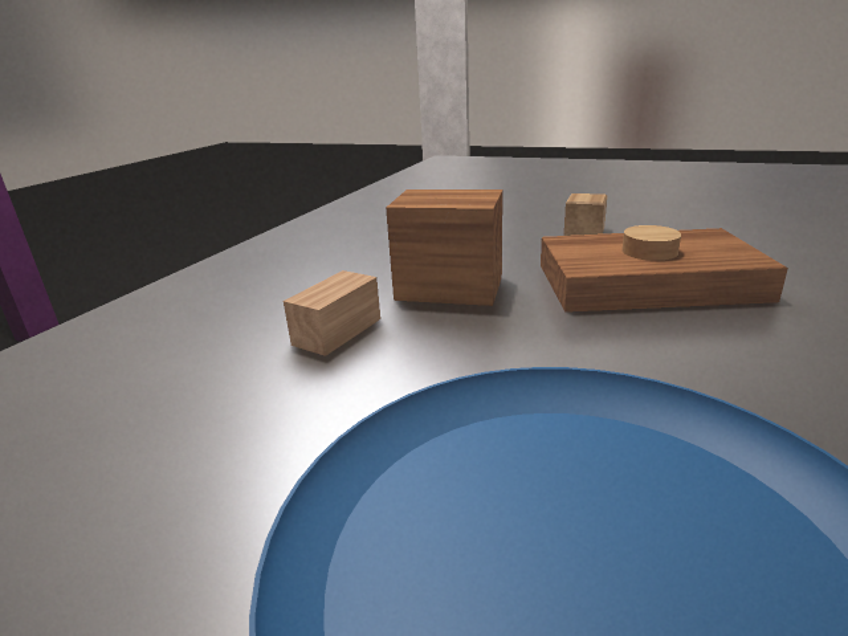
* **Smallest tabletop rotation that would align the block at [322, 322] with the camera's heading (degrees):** 34°
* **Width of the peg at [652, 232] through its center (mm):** 30 millimeters
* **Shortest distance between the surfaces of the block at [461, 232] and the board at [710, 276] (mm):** 27 millimeters
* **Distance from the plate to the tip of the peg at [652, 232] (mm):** 11 millimeters
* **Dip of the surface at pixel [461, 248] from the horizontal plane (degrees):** 90°
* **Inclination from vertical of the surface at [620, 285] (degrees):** 0°
